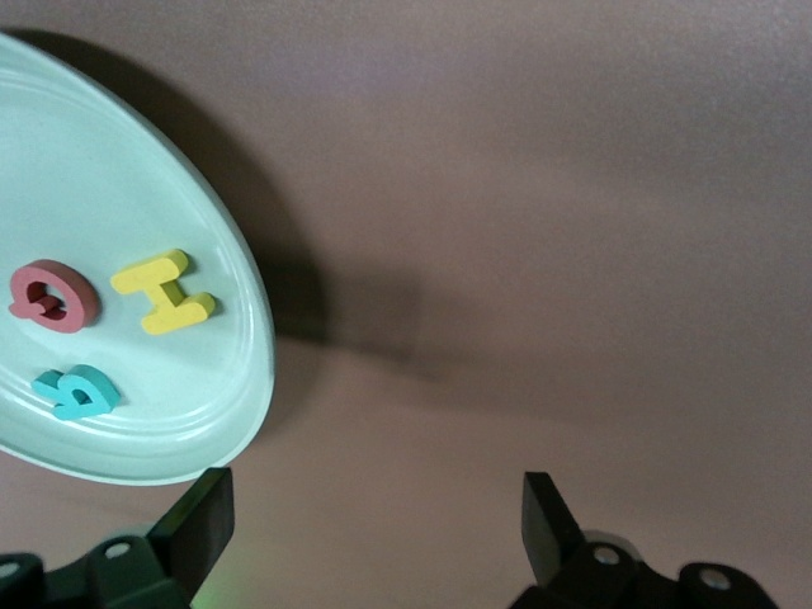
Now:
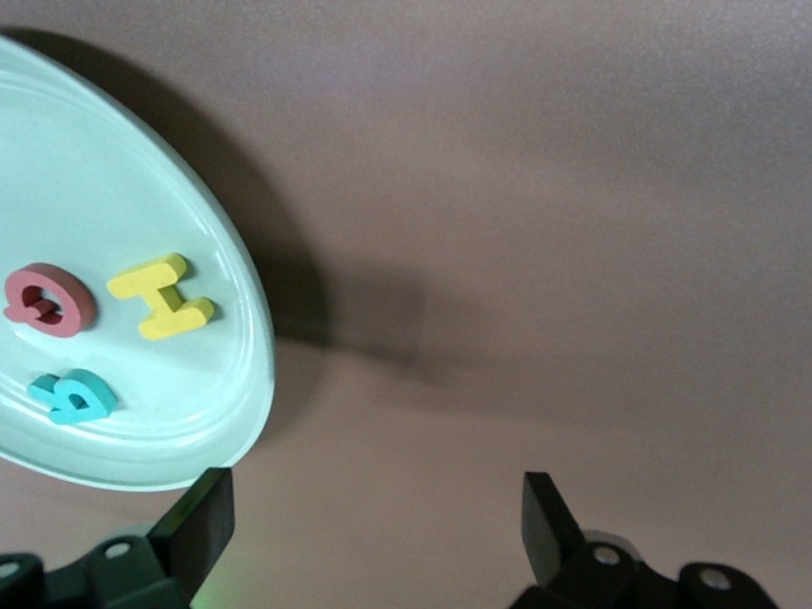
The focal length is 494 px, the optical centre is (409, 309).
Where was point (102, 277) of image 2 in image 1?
[105, 272]
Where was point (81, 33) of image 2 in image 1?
[86, 34]
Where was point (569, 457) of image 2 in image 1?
[565, 450]
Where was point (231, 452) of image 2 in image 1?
[231, 446]
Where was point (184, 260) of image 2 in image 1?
[186, 256]
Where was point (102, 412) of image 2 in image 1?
[104, 408]
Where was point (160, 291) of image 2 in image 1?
[162, 286]
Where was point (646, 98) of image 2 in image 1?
[635, 93]
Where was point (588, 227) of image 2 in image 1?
[580, 221]
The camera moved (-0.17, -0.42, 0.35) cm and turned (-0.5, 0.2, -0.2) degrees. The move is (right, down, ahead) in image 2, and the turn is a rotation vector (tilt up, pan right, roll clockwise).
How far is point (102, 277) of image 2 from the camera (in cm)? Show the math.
Same point in image 1: (105, 272)
Lens distortion: small
Without the rotation = (105, 272) rotated by (0.5, -0.2, 0.2) degrees = (103, 267)
Disparity in y = 267 - 277 = -10 px
Pixels from centre = 267 - 309 = -42 px
Depth = (focal length * move down - pixels from centre * move ahead) / disparity = (494 * (-0.42) - (-42) * 0.35) / (-10) = (-207.48 - (-14.7)) / (-10) = -192.78 / (-10) = 19.3 cm
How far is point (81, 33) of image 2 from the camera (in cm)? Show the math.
Same point in image 1: (86, 34)
Lens distortion: small
Without the rotation = (86, 34) rotated by (0.5, -0.2, 0.2) degrees = (83, 27)
Disparity in y = 27 - 33 = -6 px, too small to triangulate
Depth ≈ 15.4 cm
